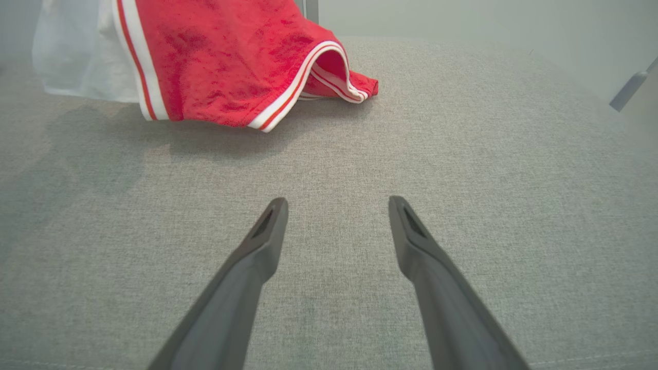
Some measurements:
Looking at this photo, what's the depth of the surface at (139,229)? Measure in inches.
7.2 in.

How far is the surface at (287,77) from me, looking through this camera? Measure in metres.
0.214 m.

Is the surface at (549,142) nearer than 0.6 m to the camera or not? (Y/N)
Y.

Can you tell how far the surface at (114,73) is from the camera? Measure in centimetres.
18.6 cm.

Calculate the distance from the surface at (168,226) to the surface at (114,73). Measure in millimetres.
124 mm.

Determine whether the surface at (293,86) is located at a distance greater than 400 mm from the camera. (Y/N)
N.

